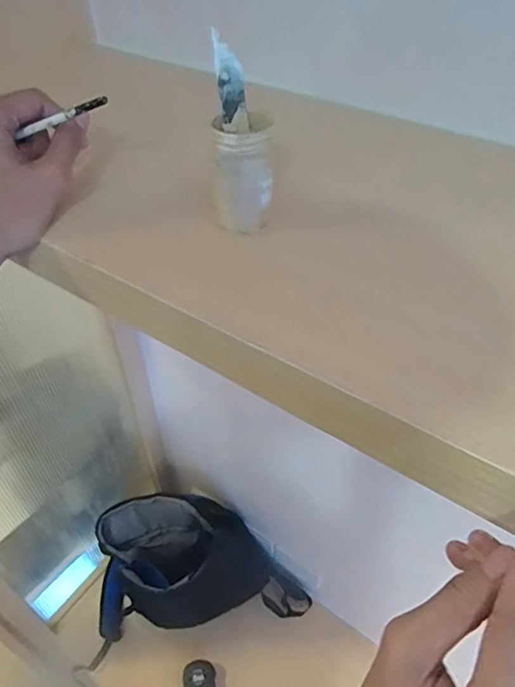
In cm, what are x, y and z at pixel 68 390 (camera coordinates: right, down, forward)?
(-44.7, 11.2, 119.3)

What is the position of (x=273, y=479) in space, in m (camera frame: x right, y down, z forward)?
(0.034, 0.299, 1.106)

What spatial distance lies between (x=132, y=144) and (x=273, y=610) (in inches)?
40.20

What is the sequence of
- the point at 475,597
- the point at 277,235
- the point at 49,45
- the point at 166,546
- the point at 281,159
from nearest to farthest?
the point at 475,597 → the point at 277,235 → the point at 281,159 → the point at 49,45 → the point at 166,546

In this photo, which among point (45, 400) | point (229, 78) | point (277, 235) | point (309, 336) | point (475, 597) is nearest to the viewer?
point (475, 597)

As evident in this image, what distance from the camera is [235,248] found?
1.070 feet

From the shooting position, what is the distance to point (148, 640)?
1.07 metres

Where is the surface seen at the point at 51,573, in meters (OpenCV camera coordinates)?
(-0.495, 0.553, 1.211)

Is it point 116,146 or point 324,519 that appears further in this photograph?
point 324,519

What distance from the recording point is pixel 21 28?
522mm

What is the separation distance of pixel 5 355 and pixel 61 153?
0.86 metres

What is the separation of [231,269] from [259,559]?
1.00m

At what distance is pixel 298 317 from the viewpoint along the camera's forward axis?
282 mm

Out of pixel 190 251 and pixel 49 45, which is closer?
pixel 190 251

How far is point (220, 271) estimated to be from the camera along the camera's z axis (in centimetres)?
31.1

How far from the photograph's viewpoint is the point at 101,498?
1.21 m

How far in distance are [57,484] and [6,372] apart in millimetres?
299

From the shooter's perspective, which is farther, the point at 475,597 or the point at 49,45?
the point at 49,45

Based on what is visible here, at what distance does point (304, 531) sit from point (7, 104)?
39.04 inches

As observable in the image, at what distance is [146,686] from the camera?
3.346 feet

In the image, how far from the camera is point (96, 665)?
104.9 cm

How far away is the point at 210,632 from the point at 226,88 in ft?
3.59

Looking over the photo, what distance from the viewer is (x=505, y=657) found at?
178mm
